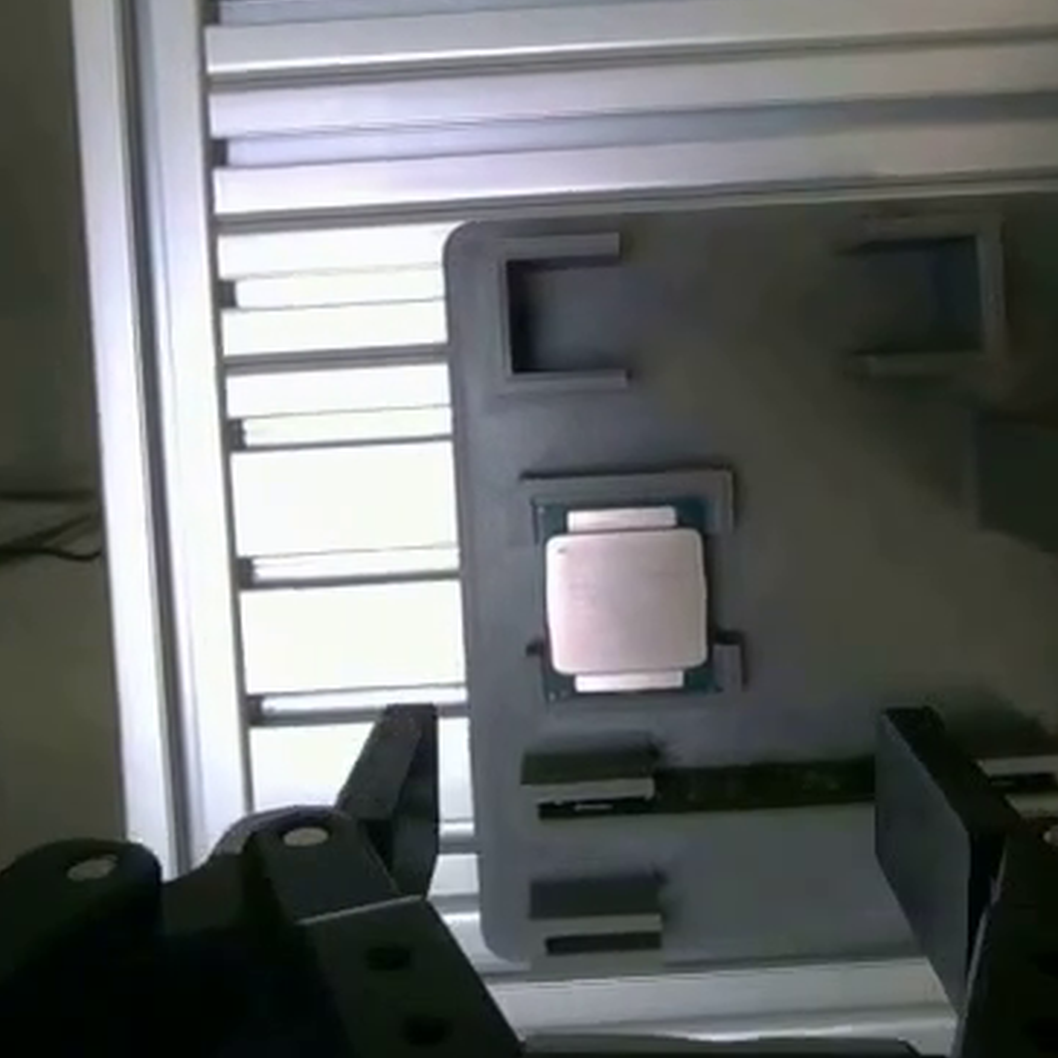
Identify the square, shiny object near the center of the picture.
It is a computer processor with a metal lid.
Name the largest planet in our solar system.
Jupiter
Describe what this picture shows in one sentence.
A robot gripper's black fingers are positioned over a dark gray fixture plate holding a computer processor and a thin circuit board, on a frame of silver metal rails.
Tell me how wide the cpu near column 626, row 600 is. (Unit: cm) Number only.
4.3
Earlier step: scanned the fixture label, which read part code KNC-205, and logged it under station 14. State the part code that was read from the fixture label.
The part code was KNC-205.
